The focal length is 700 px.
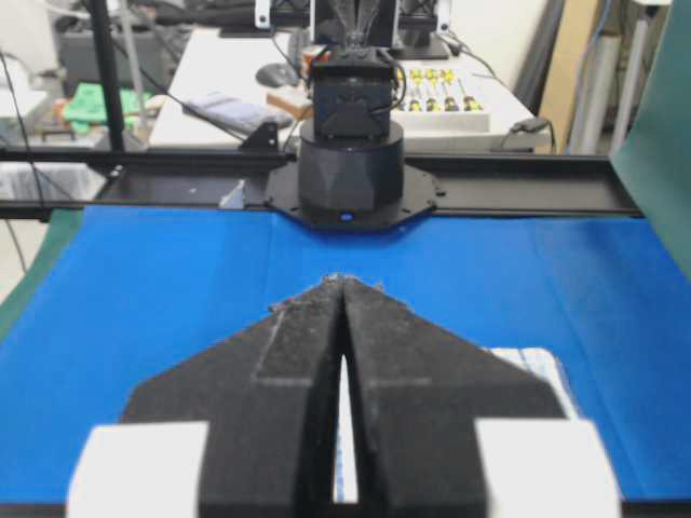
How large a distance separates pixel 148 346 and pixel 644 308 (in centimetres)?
45.4

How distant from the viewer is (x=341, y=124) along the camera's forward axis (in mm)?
710

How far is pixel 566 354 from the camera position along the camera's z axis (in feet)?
1.994

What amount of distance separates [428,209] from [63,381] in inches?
16.81

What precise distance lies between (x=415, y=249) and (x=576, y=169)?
334 mm

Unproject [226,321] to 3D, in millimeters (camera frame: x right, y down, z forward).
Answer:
(-103, 49, 641)

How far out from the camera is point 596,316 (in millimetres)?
654

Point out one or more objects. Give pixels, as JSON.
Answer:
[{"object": "towel", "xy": [533, 363]}]

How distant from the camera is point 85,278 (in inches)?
27.27

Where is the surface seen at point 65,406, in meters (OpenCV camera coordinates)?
(-0.209, 0.106, 0.539)

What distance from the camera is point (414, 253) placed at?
743 millimetres

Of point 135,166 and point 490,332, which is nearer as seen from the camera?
point 490,332

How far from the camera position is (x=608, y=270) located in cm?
72.4

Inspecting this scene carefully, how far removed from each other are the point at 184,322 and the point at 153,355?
5.1cm

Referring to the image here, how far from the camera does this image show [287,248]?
746 millimetres

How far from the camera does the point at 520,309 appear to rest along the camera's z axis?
0.661 meters
